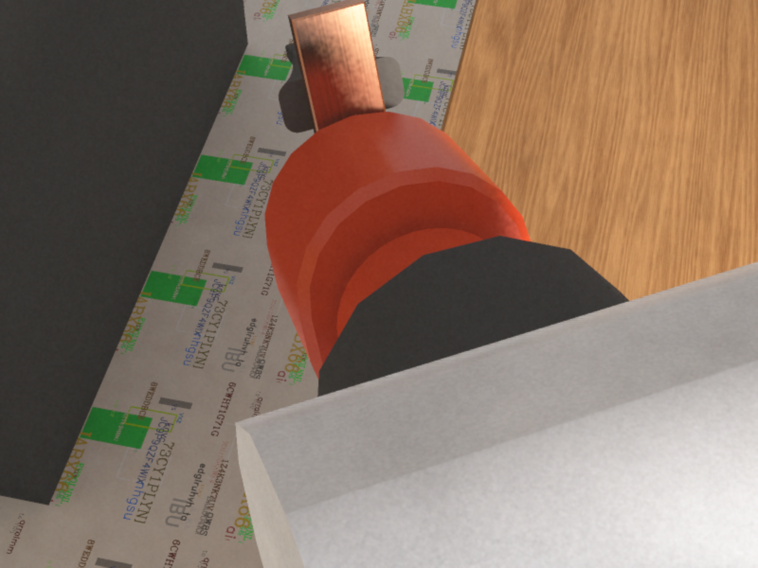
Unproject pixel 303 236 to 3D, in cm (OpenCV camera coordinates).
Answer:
(-1.8, -1.1, 29.5)

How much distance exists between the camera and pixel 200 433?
1307mm

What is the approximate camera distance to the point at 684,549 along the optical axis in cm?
16.2

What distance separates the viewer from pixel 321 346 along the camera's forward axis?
0.300 meters

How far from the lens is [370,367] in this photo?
235mm

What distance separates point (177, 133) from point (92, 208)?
0.809ft

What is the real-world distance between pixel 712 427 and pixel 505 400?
0.029m

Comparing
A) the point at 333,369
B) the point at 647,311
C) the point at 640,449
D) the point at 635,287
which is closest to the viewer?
the point at 640,449

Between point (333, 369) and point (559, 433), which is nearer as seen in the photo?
point (559, 433)

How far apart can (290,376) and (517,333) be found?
3.751 feet

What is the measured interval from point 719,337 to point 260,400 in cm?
116.4

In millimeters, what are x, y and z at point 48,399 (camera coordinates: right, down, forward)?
(-316, 110, 1205)

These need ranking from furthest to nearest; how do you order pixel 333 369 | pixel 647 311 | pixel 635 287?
pixel 635 287 → pixel 333 369 → pixel 647 311

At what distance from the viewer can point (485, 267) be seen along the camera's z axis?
0.790ft

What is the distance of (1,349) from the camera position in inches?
42.59

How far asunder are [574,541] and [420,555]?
20mm

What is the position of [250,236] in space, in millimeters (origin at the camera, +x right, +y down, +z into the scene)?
(-150, -56, 1475)

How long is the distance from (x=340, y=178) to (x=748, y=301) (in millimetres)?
125

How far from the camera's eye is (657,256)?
588 millimetres

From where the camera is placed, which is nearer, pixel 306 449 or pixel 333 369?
pixel 306 449

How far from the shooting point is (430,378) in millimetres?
190

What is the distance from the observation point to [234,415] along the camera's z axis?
1.321 metres
